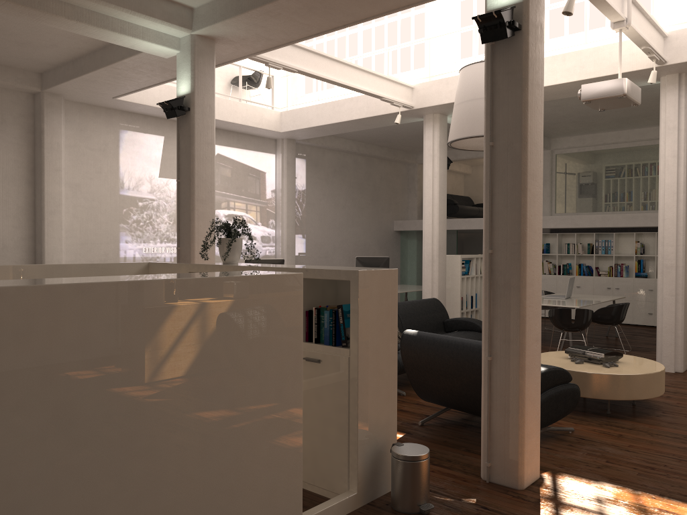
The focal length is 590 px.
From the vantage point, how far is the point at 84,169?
1221 centimetres

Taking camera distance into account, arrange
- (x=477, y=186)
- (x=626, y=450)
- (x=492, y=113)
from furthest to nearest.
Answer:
(x=477, y=186), (x=626, y=450), (x=492, y=113)

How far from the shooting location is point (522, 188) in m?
5.09

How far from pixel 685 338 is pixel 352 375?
777 centimetres

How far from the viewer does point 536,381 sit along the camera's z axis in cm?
531

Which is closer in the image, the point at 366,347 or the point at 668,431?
the point at 366,347

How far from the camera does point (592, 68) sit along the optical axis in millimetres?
10115

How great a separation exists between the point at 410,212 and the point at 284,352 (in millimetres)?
17320

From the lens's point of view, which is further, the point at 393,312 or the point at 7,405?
the point at 393,312

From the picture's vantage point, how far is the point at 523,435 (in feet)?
16.8

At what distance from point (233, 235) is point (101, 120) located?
8.01m

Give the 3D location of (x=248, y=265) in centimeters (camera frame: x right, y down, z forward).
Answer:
(-93, 8, 582)

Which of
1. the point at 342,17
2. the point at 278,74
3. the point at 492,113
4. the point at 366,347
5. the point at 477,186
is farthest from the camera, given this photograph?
the point at 477,186

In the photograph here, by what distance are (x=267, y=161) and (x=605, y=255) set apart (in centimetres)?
960

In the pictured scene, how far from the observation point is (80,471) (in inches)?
120

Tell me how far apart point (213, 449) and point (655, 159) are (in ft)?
52.4

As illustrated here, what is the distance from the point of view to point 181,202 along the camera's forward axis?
833cm

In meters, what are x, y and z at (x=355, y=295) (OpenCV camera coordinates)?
(0.09, 0.30, 4.76)

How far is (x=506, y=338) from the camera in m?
5.19

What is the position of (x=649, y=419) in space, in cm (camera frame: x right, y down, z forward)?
(374, 198, 727)

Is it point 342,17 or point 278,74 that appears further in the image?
point 278,74

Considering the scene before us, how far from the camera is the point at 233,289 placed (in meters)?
3.78

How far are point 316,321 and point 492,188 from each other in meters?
1.94
